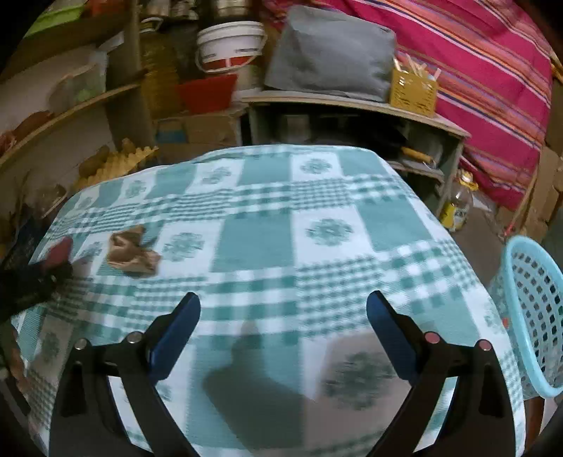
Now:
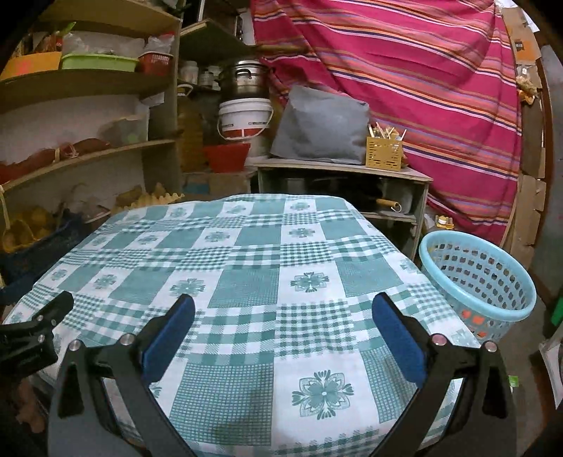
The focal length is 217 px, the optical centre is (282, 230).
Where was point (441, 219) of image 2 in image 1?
[465, 175]
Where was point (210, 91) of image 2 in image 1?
[186, 21]
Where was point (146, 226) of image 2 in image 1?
[94, 221]
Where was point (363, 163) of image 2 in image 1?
[386, 101]
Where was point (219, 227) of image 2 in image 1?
[185, 221]
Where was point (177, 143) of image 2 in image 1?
[143, 87]
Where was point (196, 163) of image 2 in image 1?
[171, 105]
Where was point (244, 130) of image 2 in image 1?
[229, 59]
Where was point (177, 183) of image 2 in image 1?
[147, 134]
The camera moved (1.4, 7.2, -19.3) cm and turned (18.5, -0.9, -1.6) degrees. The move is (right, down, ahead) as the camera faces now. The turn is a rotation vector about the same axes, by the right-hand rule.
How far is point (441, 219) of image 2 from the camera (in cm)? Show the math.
In image 1: (465, 175)
Lens distortion: too large to triangulate
Estimated depth ≈ 93.7 cm
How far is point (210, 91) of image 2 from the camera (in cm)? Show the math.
In image 1: (186, 21)
Lens distortion: too large to triangulate
Estimated depth ≈ 105.6 cm
